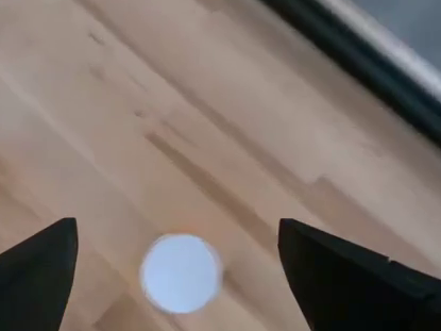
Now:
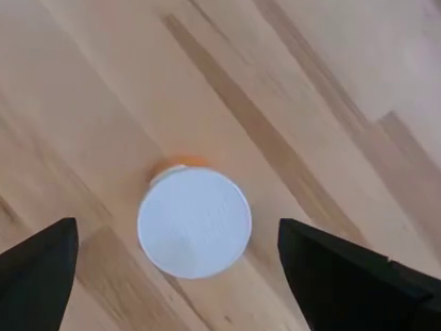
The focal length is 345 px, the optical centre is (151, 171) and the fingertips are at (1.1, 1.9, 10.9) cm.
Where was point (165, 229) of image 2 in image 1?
[164, 276]
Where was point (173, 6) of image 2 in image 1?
[152, 128]
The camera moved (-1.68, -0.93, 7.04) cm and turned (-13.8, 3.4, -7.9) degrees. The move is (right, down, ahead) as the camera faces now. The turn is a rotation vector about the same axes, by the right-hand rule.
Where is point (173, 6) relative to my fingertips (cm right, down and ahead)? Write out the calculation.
Same point in image 1: (152, 128)
Lens distortion: small
With the camera's turn undone = (152, 128) rotated by (13.8, -3.4, 7.9) degrees = (143, 39)
Disparity in y = 39 − 6 = 33 px
Pixels from centre = 39 − 171 = -132 px
Depth = (focal length × move down − pixels from centre × move ahead) ÷ disparity = (345 × (-0.93) − (-132) × 7.04) ÷ 33 = (-320.85 − (-929.28)) ÷ 33 = 608.43 ÷ 33 = 18.4 cm
Right of the camera = (x − centre x) × depth ÷ focal length = (173 − 151) × 18.4 ÷ 345 = 1.2 cm
Down from the camera = (y − centre y) × depth ÷ focal length = (6 − 171) × 18.4 ÷ 345 = -8.8 cm
From the fingertips = (right, down, depth) − fingertips = (1.2, -8.8, 18.4) − (1.1, 1.9, 10.9) = (0.1, -10.7, 7.5) cm
If I closed now, would that point be between the fingertips? no
